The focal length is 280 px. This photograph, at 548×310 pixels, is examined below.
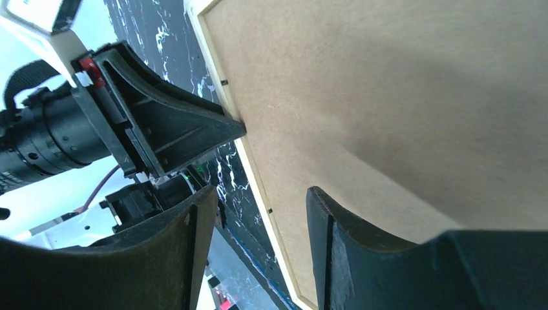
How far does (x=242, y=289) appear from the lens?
62.2 cm

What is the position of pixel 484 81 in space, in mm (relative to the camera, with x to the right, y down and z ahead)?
(76, -28, 101)

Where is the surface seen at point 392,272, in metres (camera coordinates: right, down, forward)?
(0.021, 0.020, 0.049)

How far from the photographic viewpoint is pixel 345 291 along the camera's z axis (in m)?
0.074

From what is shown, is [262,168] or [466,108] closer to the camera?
[466,108]

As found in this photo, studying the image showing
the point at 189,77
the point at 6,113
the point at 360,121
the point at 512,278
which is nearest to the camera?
the point at 512,278

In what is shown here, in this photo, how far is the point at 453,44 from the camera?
10.4 cm

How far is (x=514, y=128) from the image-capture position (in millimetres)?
98

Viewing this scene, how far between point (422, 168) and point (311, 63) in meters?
0.082

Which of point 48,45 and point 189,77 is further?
point 189,77

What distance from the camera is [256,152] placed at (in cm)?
26.2

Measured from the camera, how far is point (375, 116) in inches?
5.55

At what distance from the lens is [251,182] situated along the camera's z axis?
0.285 metres

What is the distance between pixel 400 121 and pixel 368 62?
32 mm

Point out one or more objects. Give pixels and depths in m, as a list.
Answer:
- board [388, 97]: 0.131 m

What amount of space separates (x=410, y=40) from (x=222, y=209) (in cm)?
40.6

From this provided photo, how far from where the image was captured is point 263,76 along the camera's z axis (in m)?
0.201

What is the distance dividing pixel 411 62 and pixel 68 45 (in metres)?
0.207
